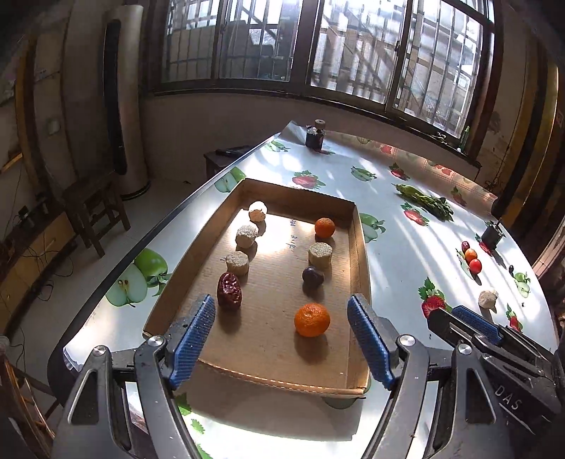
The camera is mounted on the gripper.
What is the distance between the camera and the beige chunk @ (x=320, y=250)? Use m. 0.276 meters.
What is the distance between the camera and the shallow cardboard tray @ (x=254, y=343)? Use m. 0.198 meters.
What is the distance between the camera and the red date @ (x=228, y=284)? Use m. 0.219 meters.
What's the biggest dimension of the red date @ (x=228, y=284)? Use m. 0.039 meters.
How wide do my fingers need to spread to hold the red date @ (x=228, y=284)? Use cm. 2.5 centimeters.
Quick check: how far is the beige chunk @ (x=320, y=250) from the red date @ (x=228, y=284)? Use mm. 124 millimeters.
